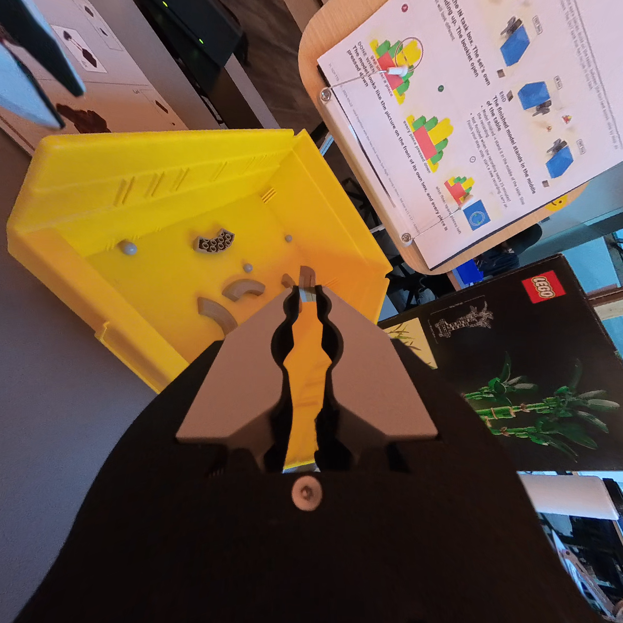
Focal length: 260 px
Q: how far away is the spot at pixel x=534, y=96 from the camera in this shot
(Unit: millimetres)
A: 287
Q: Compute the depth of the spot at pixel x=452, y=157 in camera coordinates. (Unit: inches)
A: 12.5
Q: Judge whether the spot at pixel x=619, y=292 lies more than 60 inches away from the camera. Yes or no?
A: Yes.
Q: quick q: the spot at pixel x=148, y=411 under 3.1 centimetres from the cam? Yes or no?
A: No.
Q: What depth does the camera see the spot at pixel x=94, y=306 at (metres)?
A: 0.145
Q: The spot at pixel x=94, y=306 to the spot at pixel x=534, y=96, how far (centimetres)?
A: 45.7
